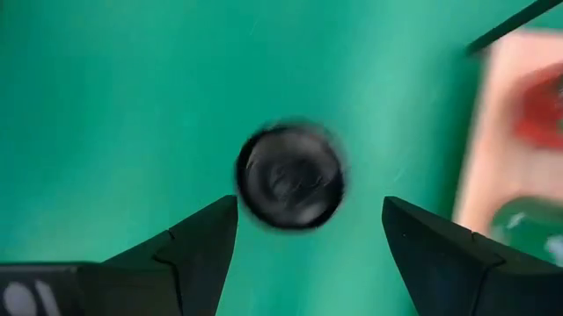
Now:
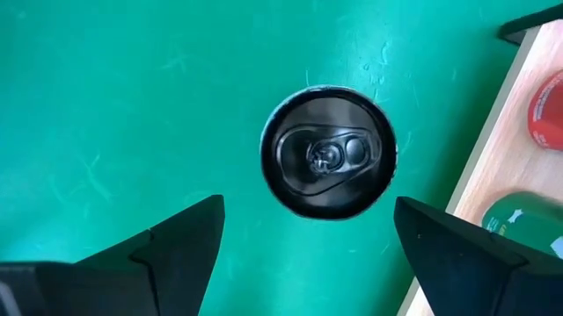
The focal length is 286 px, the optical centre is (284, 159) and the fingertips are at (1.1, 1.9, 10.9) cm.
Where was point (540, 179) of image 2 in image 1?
[543, 181]
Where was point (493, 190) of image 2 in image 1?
[495, 197]
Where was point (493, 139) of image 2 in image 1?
[482, 148]
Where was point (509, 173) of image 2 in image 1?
[508, 179]
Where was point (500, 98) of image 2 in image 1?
[477, 110]
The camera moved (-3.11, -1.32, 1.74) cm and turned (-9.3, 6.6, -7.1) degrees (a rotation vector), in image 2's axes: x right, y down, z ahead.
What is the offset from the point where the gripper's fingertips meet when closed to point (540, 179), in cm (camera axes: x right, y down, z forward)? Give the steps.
Same point in image 1: (543, 181)
Lens distortion: small
Without the rotation = (543, 181) rotated by (9.3, -6.6, 7.1) degrees = (486, 162)
Disparity in x = 486 - 540 = -54 px
Pixels from centre = 486 - 284 = 202 px
Depth = (focal length * move right - pixels from centre * move ahead) / disparity = (286 * (-3.11) - 202 * 1.74) / (-54) = (-889.46 - 351.48) / (-54) = -1240.94 / (-54) = 23.0 cm
Right of the camera: about 20.9 cm
Down from the camera: about 1.6 cm
From the fingertips = (right, down, depth) - fingertips = (20.9, 1.6, 23.0) - (1.1, 1.9, 10.9) = (19.8, -0.3, 12.1) cm
Between the fingers? no
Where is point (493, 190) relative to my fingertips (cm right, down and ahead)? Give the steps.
Same point in image 1: (495, 197)
Lens distortion: small
Without the rotation = (495, 197) rotated by (9.3, -6.6, 7.1) degrees = (443, 171)
Disparity in x = 443 - 493 = -50 px
Pixels from centre = 443 - 284 = 159 px
Depth = (focal length * move right - pixels from centre * move ahead) / disparity = (286 * (-3.11) - 159 * 1.74) / (-50) = (-889.46 - 276.66) / (-50) = -1166.12 / (-50) = 23.3 cm
Right of the camera: about 17.2 cm
Down from the camera: about 2.5 cm
From the fingertips = (right, down, depth) - fingertips = (17.2, 2.5, 23.3) - (1.1, 1.9, 10.9) = (16.1, 0.6, 12.4) cm
Between the fingers? no
